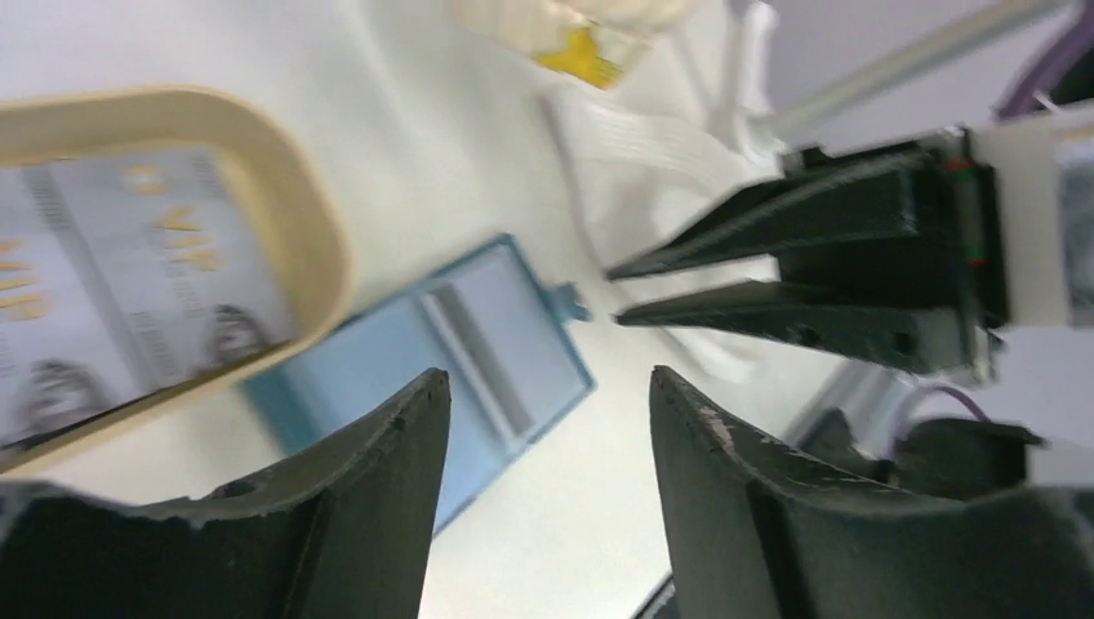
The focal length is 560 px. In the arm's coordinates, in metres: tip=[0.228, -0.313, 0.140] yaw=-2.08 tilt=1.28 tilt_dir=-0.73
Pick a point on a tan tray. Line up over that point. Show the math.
Tan tray: pixel (54, 128)
Going straight down, the gripper lands at: (386, 428)
Offset right in the picture ≈ -0.127 m
Offset up in the picture ≈ 0.085 m
Picture right, in the arm's axes = (cos(yaw), sin(yaw)) = (cos(-2.08), sin(-2.08)) = (-0.487, -0.873)
Picture up, in the arm's axes = (-sin(yaw), cos(yaw)) = (0.873, -0.487)
Move = offset right * picture right + offset up * picture up = -0.127 * (-0.487, -0.873) + 0.085 * (0.873, -0.487) = (0.136, 0.069) m
New position = tip + move = (0.228, -0.313) + (0.136, 0.069) = (0.364, -0.244) m
Distance to move = sqrt(0.136^2 + 0.069^2) = 0.153 m
Lined up before the move (within 0.02 m)? 0.153 >= 0.02, so no
